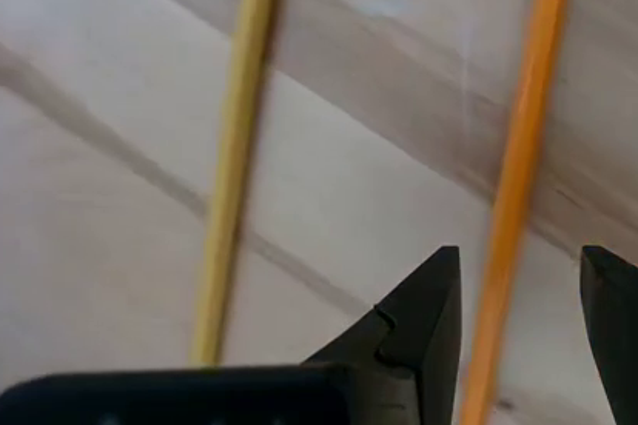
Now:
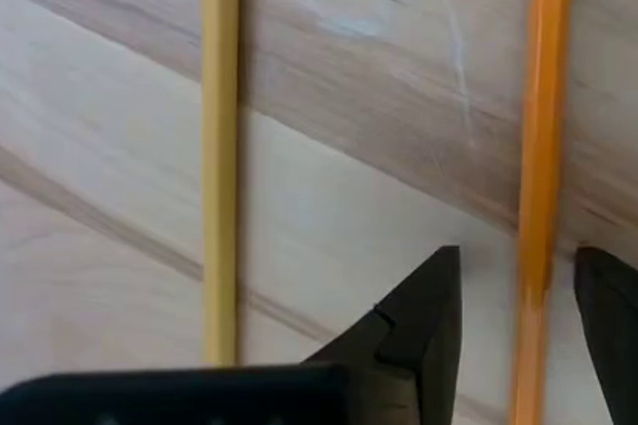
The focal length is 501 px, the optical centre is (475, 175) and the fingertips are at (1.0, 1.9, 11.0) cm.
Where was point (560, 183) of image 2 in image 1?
[537, 167]
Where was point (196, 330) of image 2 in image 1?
[194, 262]
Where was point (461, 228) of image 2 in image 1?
[446, 195]
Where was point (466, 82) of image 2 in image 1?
[467, 68]
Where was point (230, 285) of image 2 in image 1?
[231, 224]
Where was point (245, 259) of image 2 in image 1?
[249, 202]
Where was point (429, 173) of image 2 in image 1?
[424, 143]
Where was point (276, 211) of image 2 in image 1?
[284, 162]
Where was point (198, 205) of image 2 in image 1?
[213, 149]
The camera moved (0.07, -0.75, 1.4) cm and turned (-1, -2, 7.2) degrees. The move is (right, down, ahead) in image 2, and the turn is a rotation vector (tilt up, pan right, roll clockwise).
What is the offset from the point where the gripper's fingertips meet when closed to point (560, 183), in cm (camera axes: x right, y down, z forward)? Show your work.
Same point in image 1: (537, 167)
Lens distortion: small
Corrected for the turn = (537, 167) rotated by (1, 2, -7.2) degrees = (553, 149)
Shift in y = 149 - 183 = -34 px
Pixels from centre = 149 - 175 = -26 px
Depth = (focal length × move down - pixels from centre × move ahead) / shift = (501 × (-0.75) - (-26) × 1.4) / (-34) = (-375.75 - (-36.4)) / (-34) = -339.35 / (-34) = 10.0 cm
Right of the camera = (x - centre x) × depth / focal length = (560 - 475) × 10.0 / 501 = 1.7 cm
Down from the camera = (y - centre y) × depth / focal length = (183 - 175) × 10.0 / 501 = 0.2 cm
Offset = (right, down, depth) - fingertips = (1.7, 0.2, 10.0) - (1.0, 1.9, 11.0) = (0.7, -1.7, -1.0) cm
Between the fingers? no
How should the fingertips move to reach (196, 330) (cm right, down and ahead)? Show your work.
Same point in image 1: (194, 262)
Lens distortion: small
Corrected for the turn = (194, 262) rotated by (1, 2, -7.2) degrees = (230, 284)
Shift in y = 284 - 330 = -46 px
Pixels from centre = 284 - 175 = 109 px
Depth = (focal length × move down - pixels from centre × move ahead) / shift = (501 × (-0.75) - 109 × 1.4) / (-46) = (-375.75 - 152.6) / (-46) = -528.35 / (-46) = 11.5 cm
Right of the camera = (x - centre x) × depth / focal length = (196 - 475) × 11.5 / 501 = -6.4 cm
Down from the camera = (y - centre y) × depth / focal length = (330 - 175) × 11.5 / 501 = 3.6 cm
Offset = (right, down, depth) - fingertips = (-6.4, 3.6, 11.5) - (1.0, 1.9, 11.0) = (-7.4, 1.7, 0.5) cm
Between the fingers? no
